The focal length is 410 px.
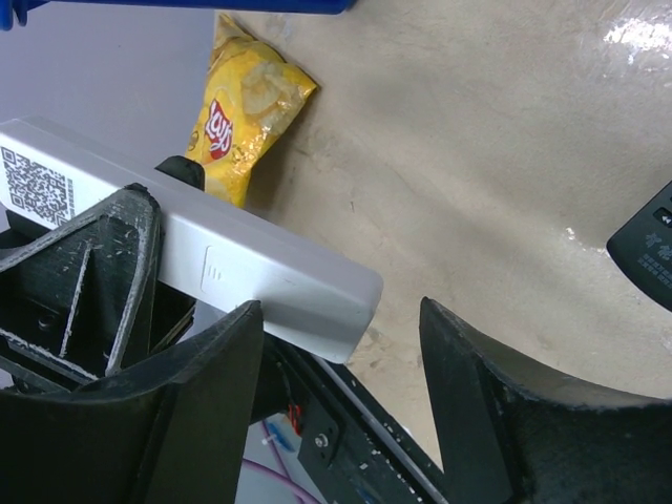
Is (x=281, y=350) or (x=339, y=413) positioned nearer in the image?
(x=339, y=413)

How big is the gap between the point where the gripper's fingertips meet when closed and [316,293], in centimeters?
1.4

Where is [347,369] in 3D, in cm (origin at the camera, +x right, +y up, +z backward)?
(0.2, -10.2, -38.0)

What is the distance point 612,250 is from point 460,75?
0.131 m

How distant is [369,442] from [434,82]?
29.7 cm

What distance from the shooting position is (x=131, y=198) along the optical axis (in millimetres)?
129

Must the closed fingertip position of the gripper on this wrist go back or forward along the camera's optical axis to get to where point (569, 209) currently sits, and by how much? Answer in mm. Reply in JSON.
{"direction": "forward", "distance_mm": 57}

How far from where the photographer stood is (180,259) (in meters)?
0.146

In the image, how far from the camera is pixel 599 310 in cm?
20.4

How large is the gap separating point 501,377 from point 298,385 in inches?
14.78

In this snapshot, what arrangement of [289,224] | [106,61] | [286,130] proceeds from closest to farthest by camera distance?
[286,130]
[289,224]
[106,61]

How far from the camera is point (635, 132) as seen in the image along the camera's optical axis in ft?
0.587

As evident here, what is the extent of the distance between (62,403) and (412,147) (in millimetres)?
260

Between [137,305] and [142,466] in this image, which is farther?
[137,305]

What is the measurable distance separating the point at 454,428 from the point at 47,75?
1.688 ft

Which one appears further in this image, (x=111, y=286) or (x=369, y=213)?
(x=369, y=213)

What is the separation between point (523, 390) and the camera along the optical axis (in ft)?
0.226

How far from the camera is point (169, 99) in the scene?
502 mm

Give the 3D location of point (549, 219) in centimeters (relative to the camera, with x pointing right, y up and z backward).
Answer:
(10.7, 2.0, -21.5)

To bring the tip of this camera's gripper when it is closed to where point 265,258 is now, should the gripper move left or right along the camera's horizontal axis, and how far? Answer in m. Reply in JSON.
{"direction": "left", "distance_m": 0.025}

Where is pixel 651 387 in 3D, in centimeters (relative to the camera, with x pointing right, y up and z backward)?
(14.4, -6.1, -19.2)

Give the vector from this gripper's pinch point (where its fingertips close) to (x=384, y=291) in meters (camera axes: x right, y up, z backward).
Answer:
(0.033, -0.008, -0.172)

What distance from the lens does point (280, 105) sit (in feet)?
1.115

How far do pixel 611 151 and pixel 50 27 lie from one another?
499 mm

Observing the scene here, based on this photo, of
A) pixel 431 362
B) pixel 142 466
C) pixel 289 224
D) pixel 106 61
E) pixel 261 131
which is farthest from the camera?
pixel 106 61

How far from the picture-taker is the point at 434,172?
26.6cm

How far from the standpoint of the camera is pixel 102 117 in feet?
1.542
